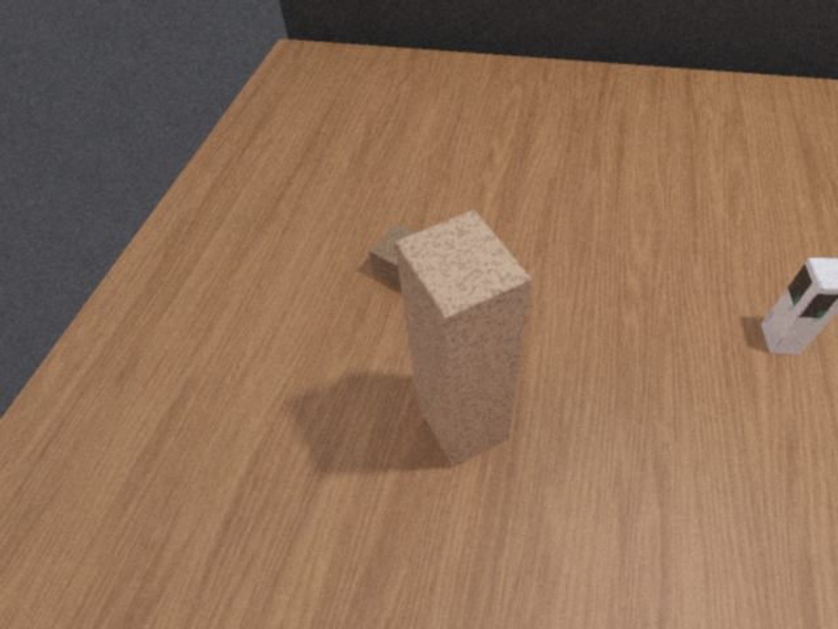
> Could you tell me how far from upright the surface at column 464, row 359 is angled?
approximately 0 degrees
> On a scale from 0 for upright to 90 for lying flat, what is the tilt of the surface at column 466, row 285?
approximately 90 degrees
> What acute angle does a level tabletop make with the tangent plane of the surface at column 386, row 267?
approximately 89 degrees
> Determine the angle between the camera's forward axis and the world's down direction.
approximately 36 degrees
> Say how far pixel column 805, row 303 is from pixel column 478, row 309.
approximately 25 centimetres
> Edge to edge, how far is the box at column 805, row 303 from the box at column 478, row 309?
approximately 20 centimetres
